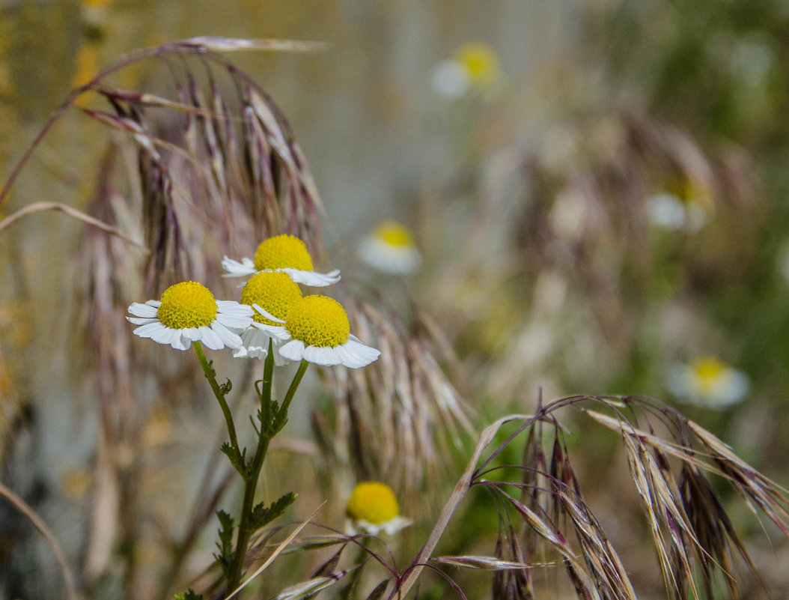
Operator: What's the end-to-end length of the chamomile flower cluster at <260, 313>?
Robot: 0.037m
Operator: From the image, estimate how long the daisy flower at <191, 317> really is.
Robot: 0.018m
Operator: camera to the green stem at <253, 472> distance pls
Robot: 0.151m
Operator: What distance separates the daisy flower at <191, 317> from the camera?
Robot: 0.145m
